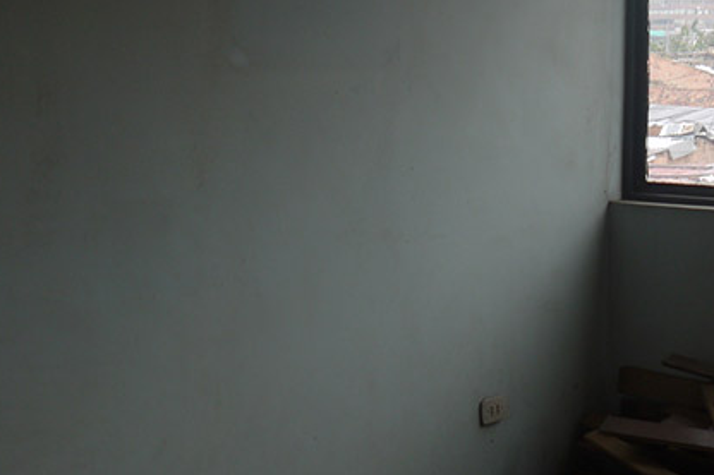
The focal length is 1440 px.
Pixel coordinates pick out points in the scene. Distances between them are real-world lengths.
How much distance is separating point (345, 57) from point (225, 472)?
1365mm

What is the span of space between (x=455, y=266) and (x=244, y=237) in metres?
0.96

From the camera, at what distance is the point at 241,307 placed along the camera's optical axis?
4.41 metres

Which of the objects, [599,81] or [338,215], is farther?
[599,81]

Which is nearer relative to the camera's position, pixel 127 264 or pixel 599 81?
pixel 127 264

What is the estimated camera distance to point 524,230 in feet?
17.4

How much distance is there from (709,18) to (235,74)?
6.74 ft

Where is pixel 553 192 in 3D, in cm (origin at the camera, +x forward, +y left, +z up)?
(539, -74, 17)

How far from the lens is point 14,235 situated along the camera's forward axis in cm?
386

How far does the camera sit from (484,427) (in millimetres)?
5219

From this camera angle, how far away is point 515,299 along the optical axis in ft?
17.4

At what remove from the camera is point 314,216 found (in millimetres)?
4589

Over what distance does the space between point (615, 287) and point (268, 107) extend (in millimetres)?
1880

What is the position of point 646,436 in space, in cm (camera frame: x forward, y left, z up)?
(499, -101, -69)

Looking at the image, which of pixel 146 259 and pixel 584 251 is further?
pixel 584 251

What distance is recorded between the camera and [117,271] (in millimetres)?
4090

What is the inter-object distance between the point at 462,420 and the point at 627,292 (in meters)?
0.93

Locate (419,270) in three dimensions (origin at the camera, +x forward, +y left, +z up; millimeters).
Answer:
(4927, -216, -112)

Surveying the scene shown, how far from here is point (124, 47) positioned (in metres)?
4.05

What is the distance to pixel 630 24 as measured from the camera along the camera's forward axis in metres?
5.61

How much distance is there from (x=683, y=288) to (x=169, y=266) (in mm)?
2168
